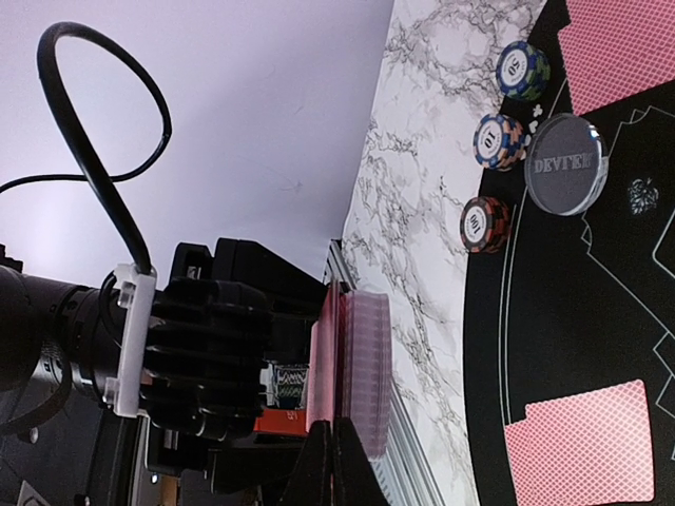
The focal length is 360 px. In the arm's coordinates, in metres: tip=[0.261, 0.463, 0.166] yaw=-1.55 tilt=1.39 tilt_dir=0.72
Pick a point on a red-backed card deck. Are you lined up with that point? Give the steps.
Red-backed card deck: pixel (580, 448)
Spot straight below the gripper: (623, 382)
Gap right in the picture ≈ -0.032 m
Gap up in the picture ≈ -0.033 m
Picture right, in the arm's axes = (cos(yaw), sin(yaw)) = (cos(-1.55), sin(-1.55)) = (0.021, -1.000)
Picture up, in the arm's axes = (-sin(yaw), cos(yaw)) = (1.000, 0.021)
Move = gap right * picture right + gap up * picture up = -0.032 * (0.021, -1.000) + (-0.033) * (1.000, 0.021) = (-0.034, 0.031) m
Goal = tip + move = (0.261, 0.463) + (-0.034, 0.031) = (0.227, 0.494) m
Length of the move = sqrt((-0.034)^2 + 0.031^2) = 0.046 m
Lined up (within 0.02 m)? 0.046 >= 0.02, so no
